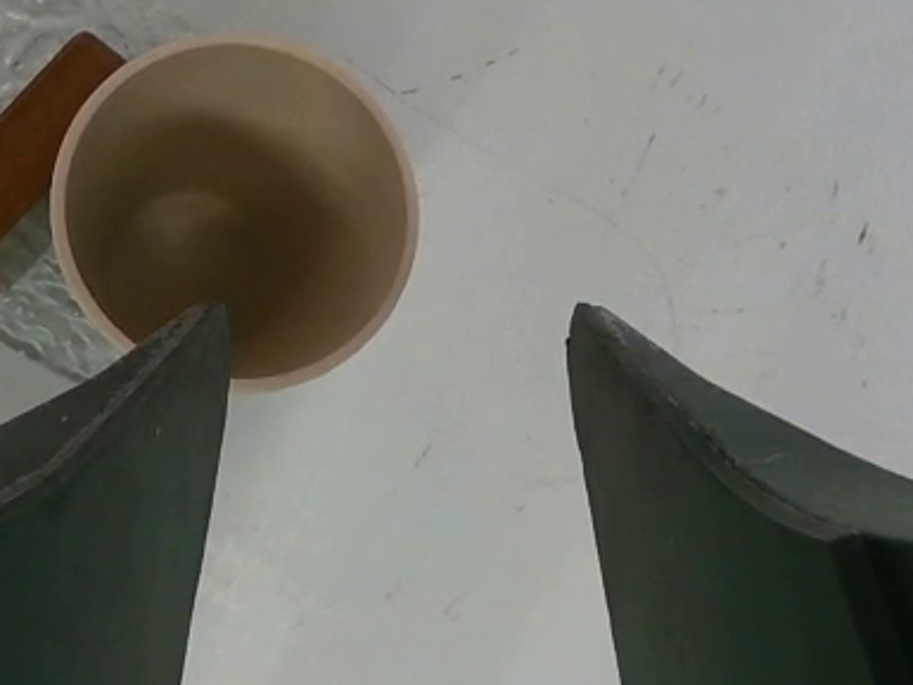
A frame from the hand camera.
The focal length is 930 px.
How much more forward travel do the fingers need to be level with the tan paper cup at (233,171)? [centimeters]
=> About 10.8 centimeters.
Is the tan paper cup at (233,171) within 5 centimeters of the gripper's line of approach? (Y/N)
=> N.
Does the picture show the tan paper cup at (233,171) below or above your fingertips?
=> Above.
